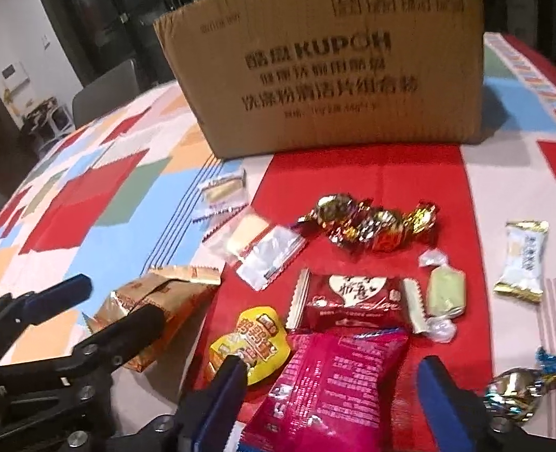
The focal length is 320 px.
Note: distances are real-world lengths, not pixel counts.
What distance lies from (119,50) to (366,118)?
2.01 meters

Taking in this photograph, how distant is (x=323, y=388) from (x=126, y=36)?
208.2 centimetres

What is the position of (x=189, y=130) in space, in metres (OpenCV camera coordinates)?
(-0.121, -0.130, 0.409)

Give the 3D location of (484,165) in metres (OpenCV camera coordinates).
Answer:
(0.146, -0.049, 0.196)

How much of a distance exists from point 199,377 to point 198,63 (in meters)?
0.22

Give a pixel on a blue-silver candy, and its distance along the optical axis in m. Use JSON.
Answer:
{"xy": [519, 388], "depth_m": 0.086}

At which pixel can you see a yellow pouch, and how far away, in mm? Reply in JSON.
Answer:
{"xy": [249, 347], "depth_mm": 143}

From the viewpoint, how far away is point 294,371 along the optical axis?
11.3 centimetres

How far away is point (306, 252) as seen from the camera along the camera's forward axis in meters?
0.19

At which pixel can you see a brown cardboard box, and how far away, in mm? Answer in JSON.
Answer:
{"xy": [327, 71], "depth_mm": 208}

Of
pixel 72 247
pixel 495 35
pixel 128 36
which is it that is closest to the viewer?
pixel 72 247

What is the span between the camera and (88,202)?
0.39 meters

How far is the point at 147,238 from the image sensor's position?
26.6 centimetres

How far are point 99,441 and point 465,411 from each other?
0.338 ft

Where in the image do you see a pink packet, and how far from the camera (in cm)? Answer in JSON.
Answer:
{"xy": [333, 404], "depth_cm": 10.0}

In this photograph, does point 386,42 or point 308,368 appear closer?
point 308,368

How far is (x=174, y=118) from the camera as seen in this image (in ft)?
1.58

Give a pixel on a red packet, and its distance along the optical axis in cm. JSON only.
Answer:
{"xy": [353, 300], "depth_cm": 13.8}

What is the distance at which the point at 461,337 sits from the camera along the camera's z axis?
0.12m

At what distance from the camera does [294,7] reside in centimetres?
17.6

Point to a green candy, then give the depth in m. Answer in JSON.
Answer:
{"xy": [447, 295], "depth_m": 0.132}

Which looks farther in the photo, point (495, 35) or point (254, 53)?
point (495, 35)

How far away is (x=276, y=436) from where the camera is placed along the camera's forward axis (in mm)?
101
